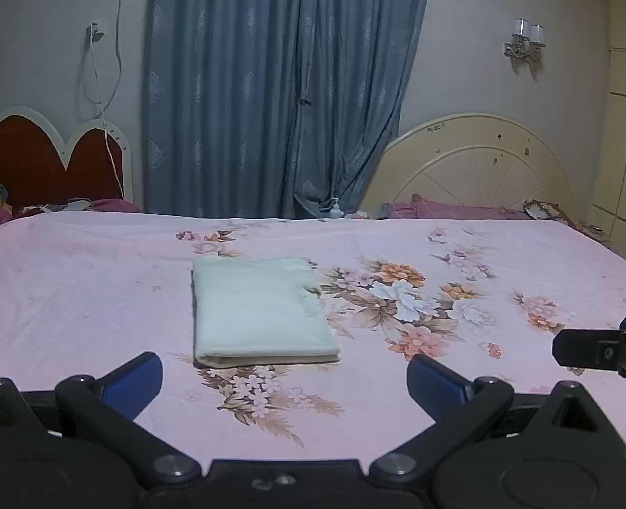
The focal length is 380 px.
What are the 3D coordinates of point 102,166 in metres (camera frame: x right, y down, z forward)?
(-1.113, -0.480, 1.740)

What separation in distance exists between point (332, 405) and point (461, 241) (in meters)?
0.69

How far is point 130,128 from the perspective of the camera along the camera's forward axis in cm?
174.9

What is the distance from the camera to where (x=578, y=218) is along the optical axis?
2491mm

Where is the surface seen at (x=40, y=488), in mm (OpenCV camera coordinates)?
(-45, 39, 41)

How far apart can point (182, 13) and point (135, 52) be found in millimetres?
328

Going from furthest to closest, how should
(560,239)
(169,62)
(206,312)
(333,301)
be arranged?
(169,62), (560,239), (333,301), (206,312)

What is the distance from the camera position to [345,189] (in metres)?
2.04

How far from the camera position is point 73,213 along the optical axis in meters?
0.82

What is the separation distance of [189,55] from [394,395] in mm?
1811

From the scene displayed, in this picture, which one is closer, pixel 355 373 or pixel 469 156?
pixel 355 373

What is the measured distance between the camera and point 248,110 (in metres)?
1.80

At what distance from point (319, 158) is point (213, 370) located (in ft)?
5.58

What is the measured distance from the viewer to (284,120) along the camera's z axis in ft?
6.08

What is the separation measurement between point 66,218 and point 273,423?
0.74 meters

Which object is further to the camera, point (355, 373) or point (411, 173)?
point (411, 173)

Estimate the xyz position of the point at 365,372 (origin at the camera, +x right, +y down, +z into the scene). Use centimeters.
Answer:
(6.8, 14.7, 45.3)

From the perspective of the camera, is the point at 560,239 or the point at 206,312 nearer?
the point at 206,312

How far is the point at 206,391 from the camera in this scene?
0.39 m

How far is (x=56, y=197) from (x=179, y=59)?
1.00 meters

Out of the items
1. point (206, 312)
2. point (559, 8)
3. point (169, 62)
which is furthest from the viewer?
point (559, 8)

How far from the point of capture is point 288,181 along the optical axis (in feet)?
6.46

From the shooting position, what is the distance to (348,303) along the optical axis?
0.62 metres
